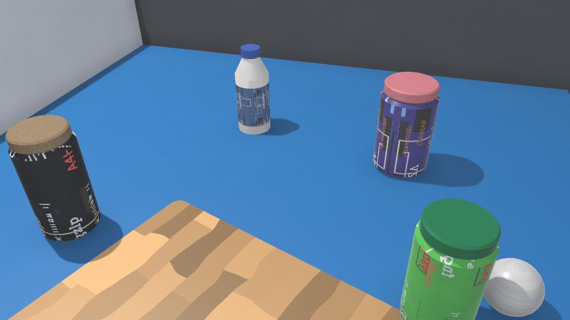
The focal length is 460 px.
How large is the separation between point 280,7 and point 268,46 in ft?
0.306

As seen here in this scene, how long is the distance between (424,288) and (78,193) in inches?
15.42

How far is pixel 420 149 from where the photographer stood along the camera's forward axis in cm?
62.3

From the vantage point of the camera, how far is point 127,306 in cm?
47.4

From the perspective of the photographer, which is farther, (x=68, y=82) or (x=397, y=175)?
(x=68, y=82)

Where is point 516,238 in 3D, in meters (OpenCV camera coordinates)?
(0.281, 0.095, 0.551)

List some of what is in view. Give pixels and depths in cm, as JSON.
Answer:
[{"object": "jar", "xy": [53, 176], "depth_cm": 49.9}, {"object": "ball", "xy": [514, 287], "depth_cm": 43.0}]

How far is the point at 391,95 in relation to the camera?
23.42 inches

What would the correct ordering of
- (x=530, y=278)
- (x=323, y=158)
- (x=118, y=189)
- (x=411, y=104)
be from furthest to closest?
(x=323, y=158)
(x=118, y=189)
(x=411, y=104)
(x=530, y=278)

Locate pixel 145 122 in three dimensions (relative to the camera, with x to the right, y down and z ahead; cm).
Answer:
(-24.3, -6.6, 79.7)

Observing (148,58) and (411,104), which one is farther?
(148,58)

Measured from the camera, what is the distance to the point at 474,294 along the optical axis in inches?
15.41

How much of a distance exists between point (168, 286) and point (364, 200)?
274 mm

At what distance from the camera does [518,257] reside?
0.526 meters

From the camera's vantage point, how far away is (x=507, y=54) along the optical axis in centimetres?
87.9

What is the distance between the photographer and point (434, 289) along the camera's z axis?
1.291ft

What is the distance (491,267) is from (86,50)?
33.74 inches

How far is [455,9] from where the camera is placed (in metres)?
0.863
